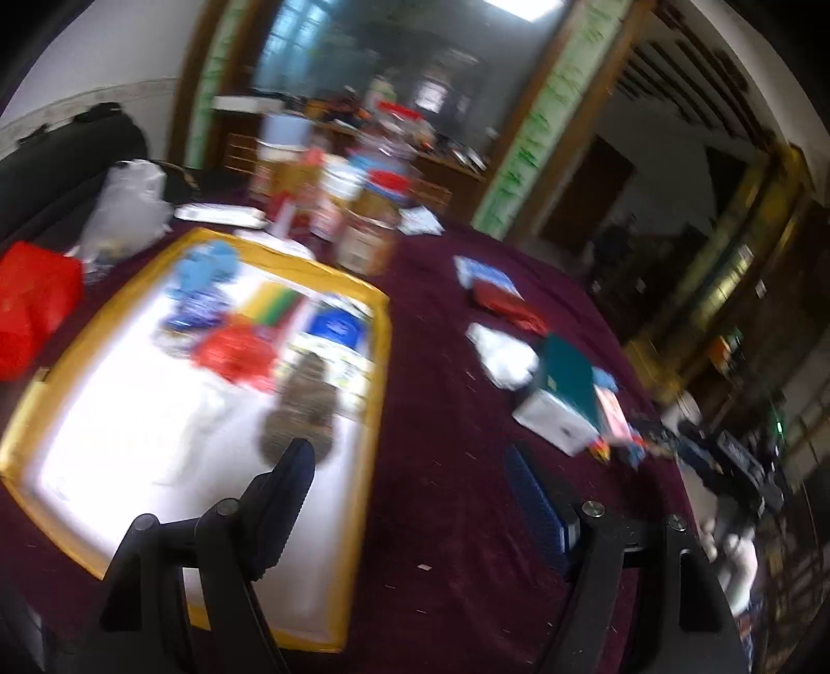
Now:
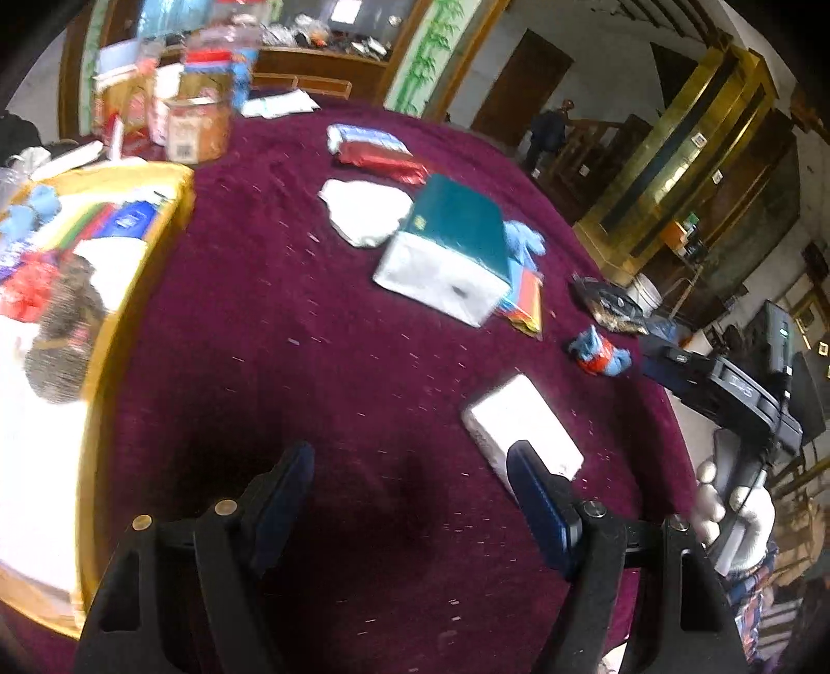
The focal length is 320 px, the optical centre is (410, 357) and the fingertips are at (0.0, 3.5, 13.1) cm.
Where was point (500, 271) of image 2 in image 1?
[593, 419]
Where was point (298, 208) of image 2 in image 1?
[454, 344]
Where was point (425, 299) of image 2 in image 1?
[544, 435]
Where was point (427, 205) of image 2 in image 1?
[553, 367]
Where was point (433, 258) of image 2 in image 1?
[557, 410]
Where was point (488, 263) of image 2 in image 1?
[587, 414]
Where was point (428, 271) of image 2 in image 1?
[551, 418]
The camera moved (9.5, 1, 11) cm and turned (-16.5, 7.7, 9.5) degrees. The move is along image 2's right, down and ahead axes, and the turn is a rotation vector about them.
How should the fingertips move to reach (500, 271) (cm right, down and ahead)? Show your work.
Same point in image 1: (593, 419)
Lens distortion: too large to triangulate
Depth by eye ~ 21.7 cm
Right of the camera ~ 6.5 cm
Down from the camera ~ -6.2 cm
From the fingertips = (right, down, depth) - fingertips = (6.5, -6.2, 21.7) - (0.0, 3.5, 13.1) = (6.5, -9.7, 8.6) cm
Would closing now pinch that exact spot? no
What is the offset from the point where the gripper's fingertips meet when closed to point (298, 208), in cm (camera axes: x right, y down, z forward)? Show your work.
Same point in image 1: (454, 344)
Lens distortion: too large to triangulate
Depth by eye ~ 26.0 cm
Right of the camera ~ -10.3 cm
Down from the camera ~ -13.9 cm
From the fingertips = (right, down, depth) - fingertips = (-10.3, -13.9, 26.0) - (0.0, 3.5, 13.1) = (-10.3, -17.4, 12.9) cm
Would closing now pinch that exact spot? no
